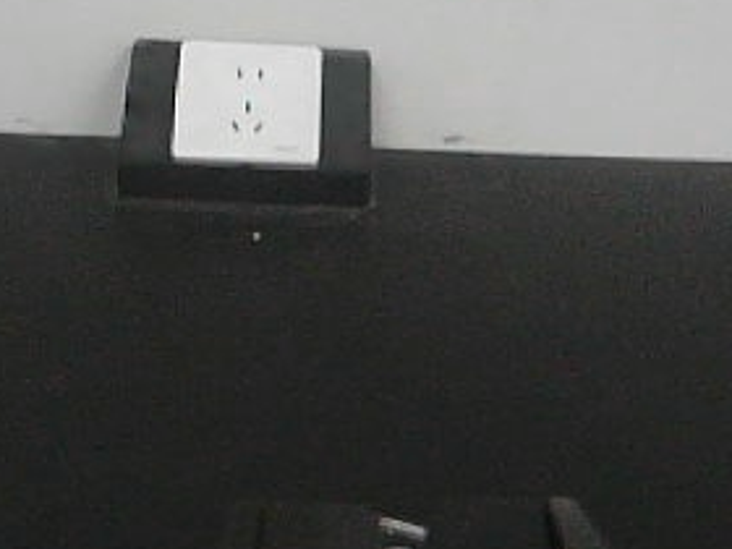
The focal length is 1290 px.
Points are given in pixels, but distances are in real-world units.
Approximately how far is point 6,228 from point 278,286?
15.8cm

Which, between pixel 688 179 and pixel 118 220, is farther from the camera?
pixel 688 179

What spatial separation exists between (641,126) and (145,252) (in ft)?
1.104

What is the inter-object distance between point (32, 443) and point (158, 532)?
80 mm

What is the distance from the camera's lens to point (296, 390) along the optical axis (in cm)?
59.0

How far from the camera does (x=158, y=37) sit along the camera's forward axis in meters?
0.793

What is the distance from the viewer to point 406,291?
67.5 cm

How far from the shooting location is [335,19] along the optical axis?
791 millimetres

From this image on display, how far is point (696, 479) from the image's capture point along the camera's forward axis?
54.8 cm

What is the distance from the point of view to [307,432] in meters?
0.563

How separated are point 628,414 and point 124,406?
0.227 metres

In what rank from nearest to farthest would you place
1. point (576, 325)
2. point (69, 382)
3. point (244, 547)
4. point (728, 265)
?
1. point (244, 547)
2. point (69, 382)
3. point (576, 325)
4. point (728, 265)

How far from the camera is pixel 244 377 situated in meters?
0.599

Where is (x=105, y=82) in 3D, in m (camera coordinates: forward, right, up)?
(0.808, -0.161, 0.120)

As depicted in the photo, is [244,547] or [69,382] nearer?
[244,547]

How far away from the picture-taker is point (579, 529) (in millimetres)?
108

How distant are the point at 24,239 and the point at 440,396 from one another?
255 millimetres

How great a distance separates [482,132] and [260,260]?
20.7 centimetres

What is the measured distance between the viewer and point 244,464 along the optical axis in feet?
1.781

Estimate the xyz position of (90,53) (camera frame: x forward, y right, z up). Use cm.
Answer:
(79.9, -16.9, 13.6)

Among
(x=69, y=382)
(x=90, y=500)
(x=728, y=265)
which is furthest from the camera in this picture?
(x=728, y=265)

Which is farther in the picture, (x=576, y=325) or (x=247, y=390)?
(x=576, y=325)

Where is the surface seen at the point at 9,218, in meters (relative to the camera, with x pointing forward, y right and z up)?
(0.723, -0.197, 0.031)
